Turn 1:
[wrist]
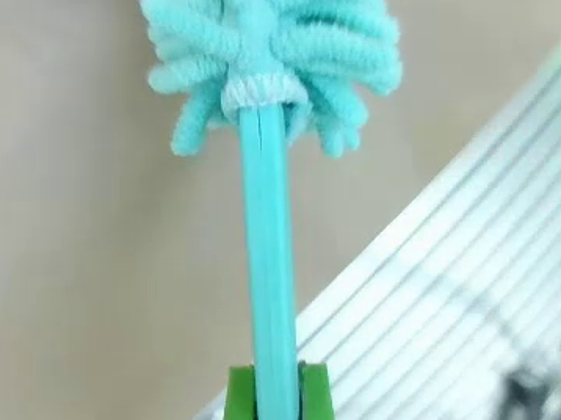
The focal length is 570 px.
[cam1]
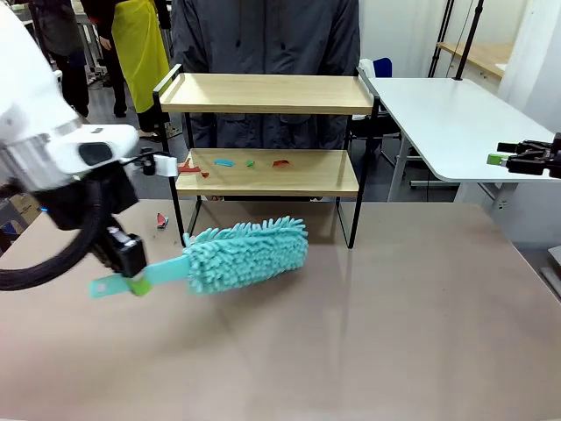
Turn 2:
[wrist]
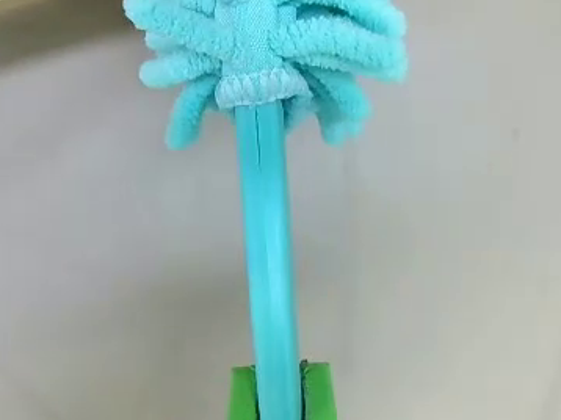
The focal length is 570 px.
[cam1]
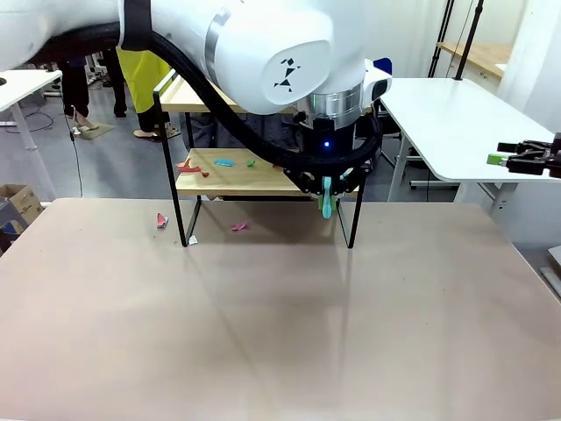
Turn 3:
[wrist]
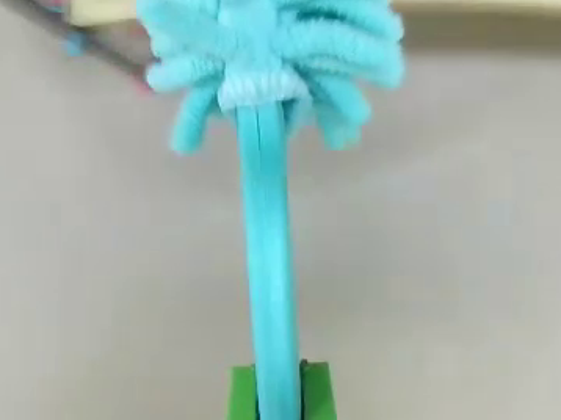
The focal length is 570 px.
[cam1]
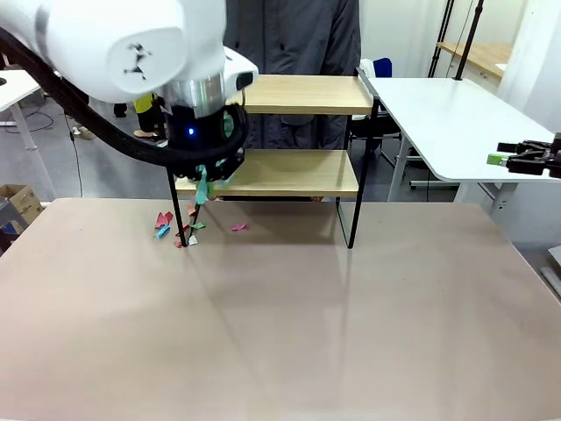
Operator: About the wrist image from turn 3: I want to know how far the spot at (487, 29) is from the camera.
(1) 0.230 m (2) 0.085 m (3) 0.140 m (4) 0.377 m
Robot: 4
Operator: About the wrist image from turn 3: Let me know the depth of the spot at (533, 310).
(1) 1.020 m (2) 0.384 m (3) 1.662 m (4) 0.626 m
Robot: 2
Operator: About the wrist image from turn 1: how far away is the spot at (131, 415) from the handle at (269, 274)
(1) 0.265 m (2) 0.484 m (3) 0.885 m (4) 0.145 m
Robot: 1
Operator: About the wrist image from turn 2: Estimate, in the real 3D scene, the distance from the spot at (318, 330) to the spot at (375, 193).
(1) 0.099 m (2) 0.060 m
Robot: 1
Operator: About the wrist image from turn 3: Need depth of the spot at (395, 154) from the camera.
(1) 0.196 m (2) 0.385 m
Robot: 2
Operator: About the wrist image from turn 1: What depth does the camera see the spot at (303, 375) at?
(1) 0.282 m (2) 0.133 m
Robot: 2
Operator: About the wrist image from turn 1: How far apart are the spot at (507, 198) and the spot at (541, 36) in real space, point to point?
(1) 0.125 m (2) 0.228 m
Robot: 2
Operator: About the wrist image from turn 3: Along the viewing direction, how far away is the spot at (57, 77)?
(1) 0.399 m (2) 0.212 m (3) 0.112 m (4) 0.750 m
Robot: 1
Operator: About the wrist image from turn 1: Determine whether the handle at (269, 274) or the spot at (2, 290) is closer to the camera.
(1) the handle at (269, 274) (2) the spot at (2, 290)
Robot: 1
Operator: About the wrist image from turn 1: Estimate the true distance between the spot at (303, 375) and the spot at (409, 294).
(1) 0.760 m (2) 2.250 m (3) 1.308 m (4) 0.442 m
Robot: 4
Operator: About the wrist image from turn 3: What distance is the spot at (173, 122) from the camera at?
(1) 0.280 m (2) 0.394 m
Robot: 2
